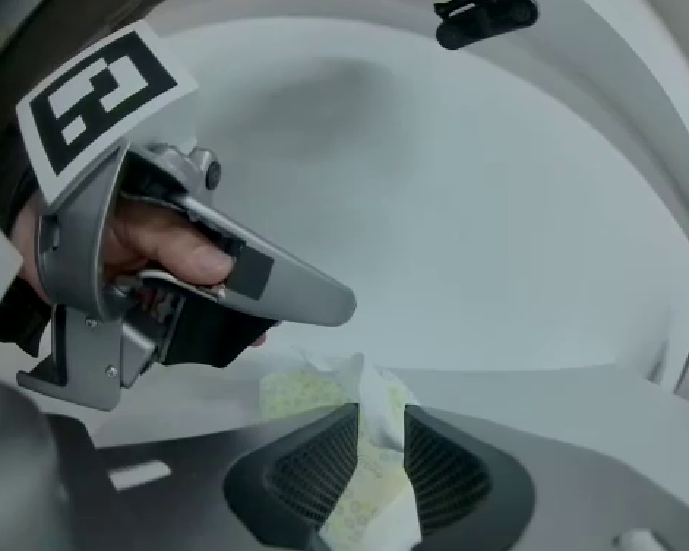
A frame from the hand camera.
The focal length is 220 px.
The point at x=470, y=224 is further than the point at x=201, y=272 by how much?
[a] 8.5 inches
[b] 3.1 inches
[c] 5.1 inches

a

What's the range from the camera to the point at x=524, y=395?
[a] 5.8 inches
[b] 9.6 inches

b

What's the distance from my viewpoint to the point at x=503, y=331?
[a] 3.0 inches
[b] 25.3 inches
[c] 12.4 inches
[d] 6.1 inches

c

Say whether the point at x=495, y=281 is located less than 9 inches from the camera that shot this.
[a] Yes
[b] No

b

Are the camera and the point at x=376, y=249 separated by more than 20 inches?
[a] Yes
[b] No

b

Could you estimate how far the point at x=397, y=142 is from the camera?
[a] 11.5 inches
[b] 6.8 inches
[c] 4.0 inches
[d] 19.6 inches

a

